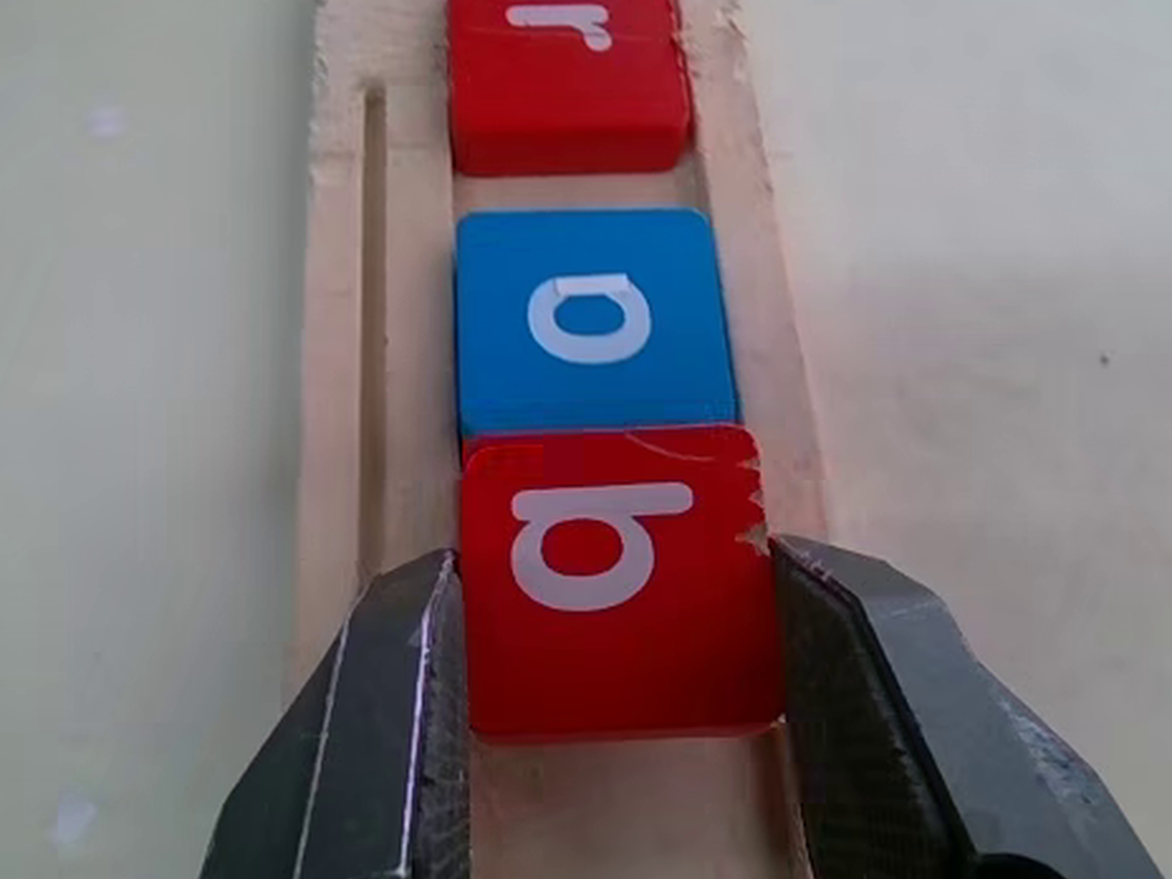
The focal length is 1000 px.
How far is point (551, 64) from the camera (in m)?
0.132
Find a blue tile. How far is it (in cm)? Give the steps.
Location: (589, 324)
Opposite edges: (457, 326), (722, 310)
Size in pixels = sqrt((722 - 457)^2 + (326 - 310)^2) = 265 px
Real size ≈ 3.1 cm
Depth = focal length * real size / size in pixels = 1000 * 3.1 / 265 = 11.7 cm
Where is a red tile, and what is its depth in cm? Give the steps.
Location: (569, 79)
Opposite edges: (451, 69), (684, 63)
Size in pixels = sqrt((684 - 451)^2 + (69 - 63)^2) = 233 px
Real size ≈ 3.1 cm
Depth = focal length * real size / size in pixels = 1000 * 3.1 / 233 = 13.3 cm
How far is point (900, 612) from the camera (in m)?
0.077
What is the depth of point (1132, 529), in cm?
11.7
